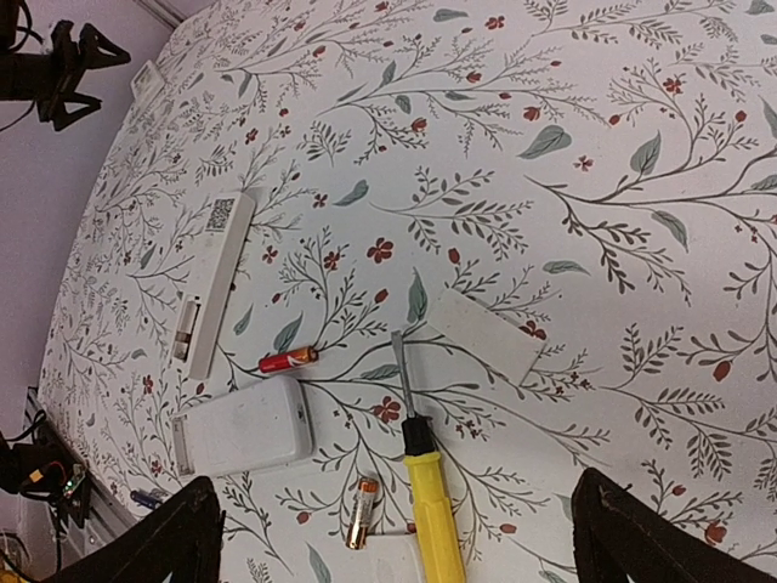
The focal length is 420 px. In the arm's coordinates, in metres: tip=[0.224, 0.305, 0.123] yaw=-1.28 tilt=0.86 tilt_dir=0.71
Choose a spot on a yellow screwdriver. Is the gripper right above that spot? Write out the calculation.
Yellow screwdriver: at (435, 525)
Spot straight below the gripper: (496, 458)
Gap right in the image: about -0.027 m
Gap up in the image: about -0.032 m
Image right, in the arm's axes = (cos(yaw), sin(yaw)) = (cos(-1.28), sin(-1.28)) = (0.287, -0.958)
Image up, in the arm's axes = (-sin(yaw), cos(yaw)) = (0.958, 0.287)
Move = gap right * image right + gap up * image up = -0.027 * (0.287, -0.958) + (-0.032) * (0.958, 0.287) = (-0.038, 0.017) m
Target = tip + move = (0.224, 0.305) + (-0.038, 0.017) = (0.186, 0.322) m
Distance to move = sqrt((-0.038)^2 + 0.017^2) = 0.042 m
Lined up (within 0.02 m)? 0.042 >= 0.02, so no
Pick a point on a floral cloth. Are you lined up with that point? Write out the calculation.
Floral cloth: at (560, 160)
Spot straight below the gripper: (496, 458)
Gap right in the image: about 0.055 m
Gap up in the image: about 0.157 m
Image right, in the arm's axes = (cos(yaw), sin(yaw)) = (cos(-1.28), sin(-1.28)) = (0.287, -0.958)
Image up, in the arm's axes = (-sin(yaw), cos(yaw)) = (0.958, 0.287)
Move = gap right * image right + gap up * image up = 0.055 * (0.287, -0.958) + 0.157 * (0.958, 0.287) = (0.166, -0.008) m
Target = tip + move = (0.224, 0.305) + (0.166, -0.008) = (0.390, 0.297) m
Distance to move = sqrt(0.166^2 + (-0.008)^2) = 0.166 m
Lined up (within 0.02 m)? 0.166 >= 0.02, so no
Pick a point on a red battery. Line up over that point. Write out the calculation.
Red battery: at (300, 357)
Spot straight below the gripper: (496, 458)
Gap right in the image: about -0.114 m
Gap up in the image: about 0.060 m
Image right, in the arm's axes = (cos(yaw), sin(yaw)) = (cos(-1.28), sin(-1.28)) = (0.287, -0.958)
Image up, in the arm's axes = (-sin(yaw), cos(yaw)) = (0.958, 0.287)
Move = gap right * image right + gap up * image up = -0.114 * (0.287, -0.958) + 0.060 * (0.958, 0.287) = (0.025, 0.126) m
Target = tip + move = (0.224, 0.305) + (0.025, 0.126) = (0.249, 0.431) m
Distance to move = sqrt(0.025^2 + 0.126^2) = 0.128 m
Already lined up (within 0.02 m)? 0.128 >= 0.02, so no
